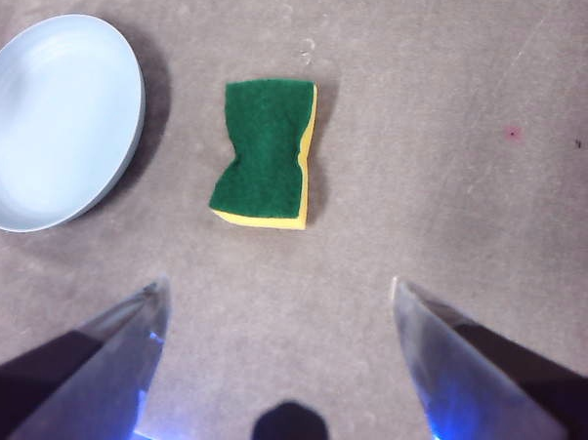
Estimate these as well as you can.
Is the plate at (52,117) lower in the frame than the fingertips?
No
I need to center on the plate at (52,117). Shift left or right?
Left
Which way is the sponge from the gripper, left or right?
Left
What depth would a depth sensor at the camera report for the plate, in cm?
40.8 centimeters
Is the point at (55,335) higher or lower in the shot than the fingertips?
Lower
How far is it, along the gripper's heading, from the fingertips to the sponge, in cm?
18.3 centimeters
